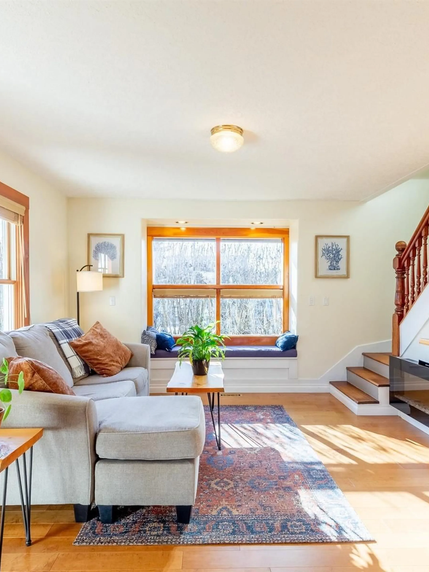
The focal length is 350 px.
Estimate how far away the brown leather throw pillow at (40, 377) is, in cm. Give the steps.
Edges: (6, 382), (73, 390)
Physical span ≈ 37.3 cm
Apparent span = √((73 − 6)² + (390 − 382)²) = 67 px
Depth = focal length × physical span ÷ apparent span = 350 × 37.3 ÷ 67 = 194.9 cm
